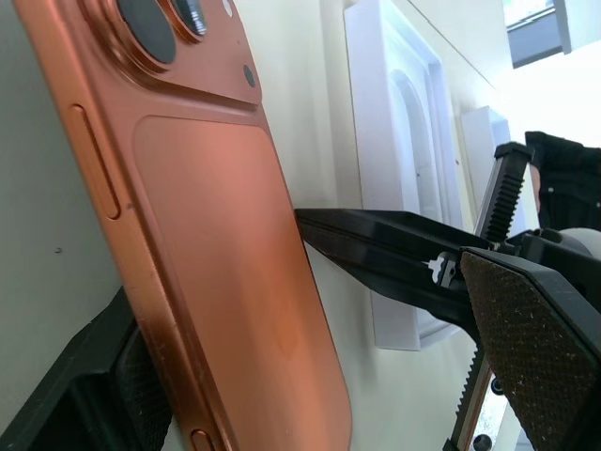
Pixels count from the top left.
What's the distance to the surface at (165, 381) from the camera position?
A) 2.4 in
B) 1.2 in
A
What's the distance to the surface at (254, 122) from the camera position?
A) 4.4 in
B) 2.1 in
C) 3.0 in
A
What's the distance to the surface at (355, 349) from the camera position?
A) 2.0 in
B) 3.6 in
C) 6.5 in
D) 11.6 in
C
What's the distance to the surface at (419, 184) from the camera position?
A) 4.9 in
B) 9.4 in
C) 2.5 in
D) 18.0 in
B
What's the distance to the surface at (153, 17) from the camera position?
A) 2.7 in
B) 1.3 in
A
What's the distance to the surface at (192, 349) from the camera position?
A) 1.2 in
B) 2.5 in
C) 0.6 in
B
